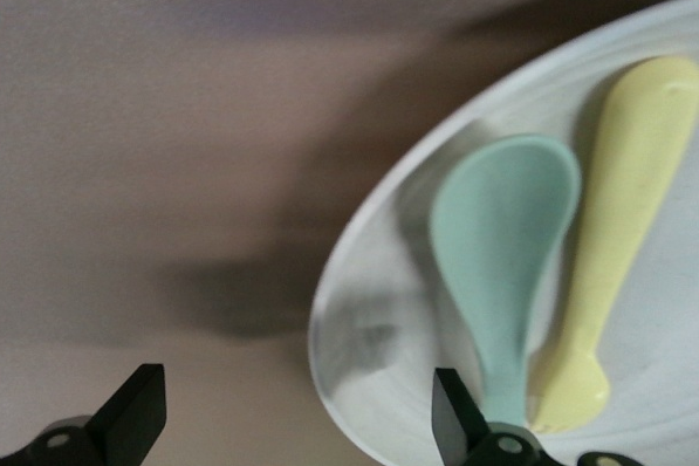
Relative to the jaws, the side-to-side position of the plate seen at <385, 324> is 3.1 cm right.
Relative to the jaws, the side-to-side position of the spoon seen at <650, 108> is 8.7 cm right.
